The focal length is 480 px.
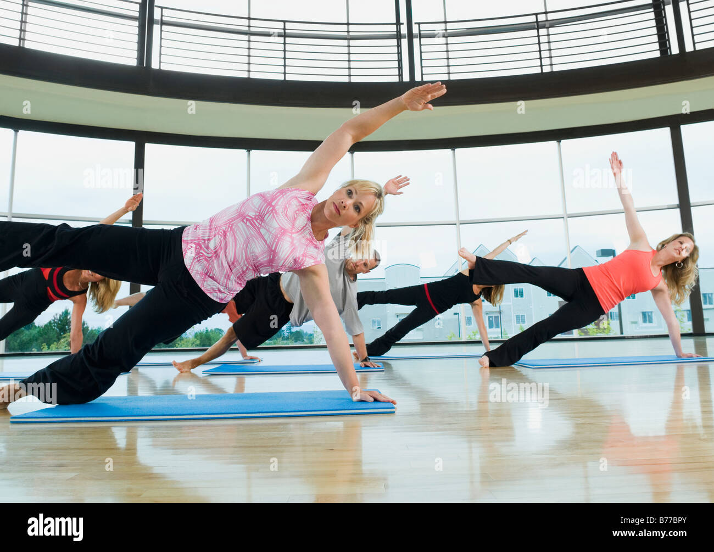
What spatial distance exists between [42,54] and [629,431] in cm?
553

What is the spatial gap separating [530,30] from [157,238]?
590cm

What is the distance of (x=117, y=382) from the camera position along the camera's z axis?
2.55m

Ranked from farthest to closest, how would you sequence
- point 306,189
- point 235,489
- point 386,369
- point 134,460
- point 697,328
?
point 697,328, point 386,369, point 306,189, point 134,460, point 235,489

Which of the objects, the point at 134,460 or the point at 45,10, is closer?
the point at 134,460

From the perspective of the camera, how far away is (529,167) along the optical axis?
629 cm

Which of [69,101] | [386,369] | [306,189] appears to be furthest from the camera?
[69,101]

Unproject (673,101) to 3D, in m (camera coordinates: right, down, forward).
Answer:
(3.70, -2.04, 5.56)

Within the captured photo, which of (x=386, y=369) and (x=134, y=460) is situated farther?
(x=386, y=369)

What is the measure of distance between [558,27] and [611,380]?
17.0 feet

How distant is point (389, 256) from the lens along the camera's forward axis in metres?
6.28

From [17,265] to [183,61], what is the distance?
15.7ft

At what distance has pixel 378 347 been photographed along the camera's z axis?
4047mm

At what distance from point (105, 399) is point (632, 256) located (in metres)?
3.05

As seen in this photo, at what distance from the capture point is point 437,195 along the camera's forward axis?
6324 millimetres

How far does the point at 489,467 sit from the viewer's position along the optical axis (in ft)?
3.15

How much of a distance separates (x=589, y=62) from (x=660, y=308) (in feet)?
13.5

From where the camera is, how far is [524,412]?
155 centimetres

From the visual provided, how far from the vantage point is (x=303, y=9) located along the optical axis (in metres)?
6.04

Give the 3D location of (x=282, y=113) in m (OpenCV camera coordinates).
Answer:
(-0.85, -1.85, 5.44)

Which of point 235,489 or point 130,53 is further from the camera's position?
point 130,53

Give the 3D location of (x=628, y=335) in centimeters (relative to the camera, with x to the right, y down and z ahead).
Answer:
(357, 78, 626)

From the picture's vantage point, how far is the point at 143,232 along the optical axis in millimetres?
1538
